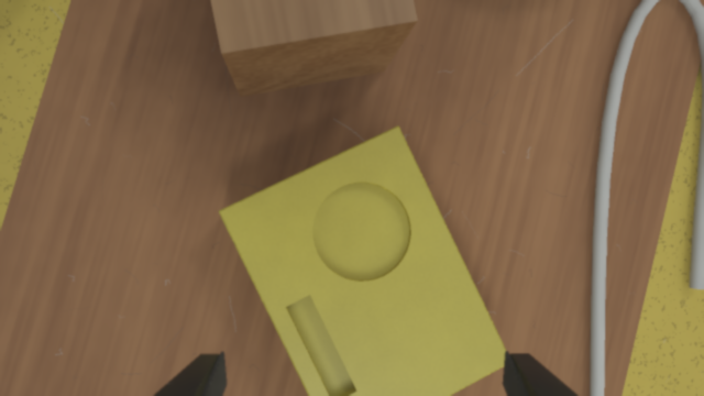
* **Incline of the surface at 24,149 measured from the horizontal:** 6°
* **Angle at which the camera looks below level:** 83°
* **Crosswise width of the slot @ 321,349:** 1 cm
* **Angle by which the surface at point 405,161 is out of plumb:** 90°
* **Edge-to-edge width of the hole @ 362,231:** 3 cm
